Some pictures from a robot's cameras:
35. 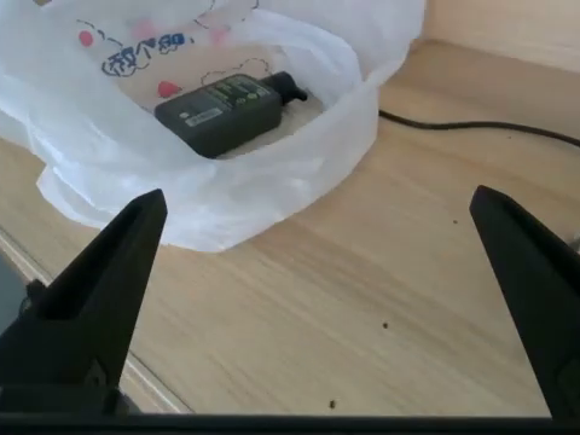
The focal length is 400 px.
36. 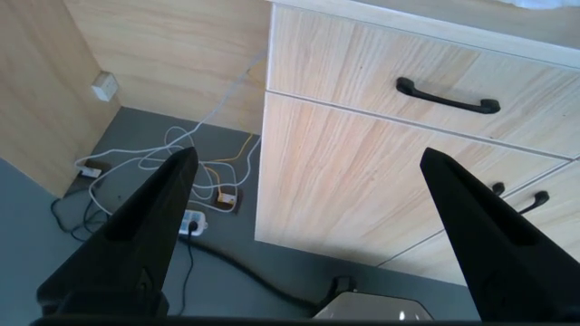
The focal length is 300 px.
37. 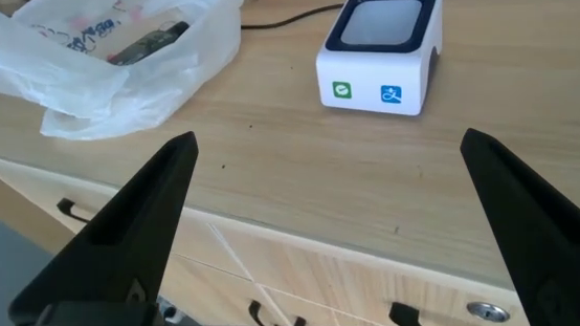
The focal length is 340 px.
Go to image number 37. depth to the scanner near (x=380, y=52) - 289 mm
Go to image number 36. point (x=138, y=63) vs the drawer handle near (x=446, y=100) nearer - the drawer handle near (x=446, y=100)
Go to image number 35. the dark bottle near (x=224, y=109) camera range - 344 mm
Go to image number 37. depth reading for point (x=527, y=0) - 397 mm
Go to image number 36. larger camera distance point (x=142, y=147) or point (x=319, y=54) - point (x=142, y=147)
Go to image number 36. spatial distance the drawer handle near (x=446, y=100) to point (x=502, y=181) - 243 mm
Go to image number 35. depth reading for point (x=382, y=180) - 321 mm
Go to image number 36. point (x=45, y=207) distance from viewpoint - 985 mm
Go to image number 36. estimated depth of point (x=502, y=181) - 493 mm
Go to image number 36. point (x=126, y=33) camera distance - 909 mm
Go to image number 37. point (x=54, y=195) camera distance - 491 mm
